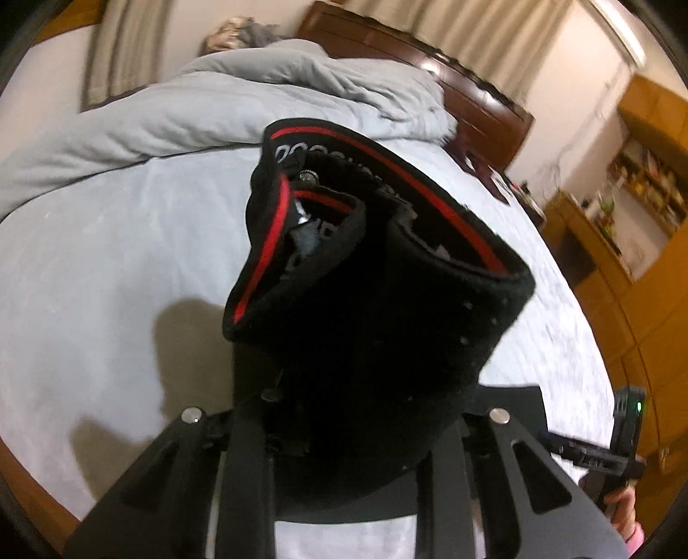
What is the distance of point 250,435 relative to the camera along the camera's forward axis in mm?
63

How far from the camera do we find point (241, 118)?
16.78 inches

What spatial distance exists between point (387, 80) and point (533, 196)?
6.629ft

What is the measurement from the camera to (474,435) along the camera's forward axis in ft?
0.22

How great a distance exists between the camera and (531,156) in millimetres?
1700

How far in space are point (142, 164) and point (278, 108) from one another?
0.32 meters

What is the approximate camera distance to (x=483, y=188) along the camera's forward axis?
1077mm

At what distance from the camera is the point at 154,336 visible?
201 mm

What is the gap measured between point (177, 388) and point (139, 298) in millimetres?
106

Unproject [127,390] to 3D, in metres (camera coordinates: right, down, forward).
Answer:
(-0.189, 0.091, 0.159)

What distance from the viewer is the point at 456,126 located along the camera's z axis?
121.2 centimetres

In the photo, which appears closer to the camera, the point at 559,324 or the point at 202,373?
the point at 202,373

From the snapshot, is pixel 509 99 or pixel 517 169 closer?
pixel 509 99

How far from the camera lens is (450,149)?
3.954 feet

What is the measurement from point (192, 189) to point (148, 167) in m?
0.11

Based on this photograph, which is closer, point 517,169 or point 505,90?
point 505,90

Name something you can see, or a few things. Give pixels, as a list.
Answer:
- bed (108, 258)
- waistband (387, 172)

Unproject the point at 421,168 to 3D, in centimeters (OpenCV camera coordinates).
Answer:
(27.6, -41.7, 85.4)
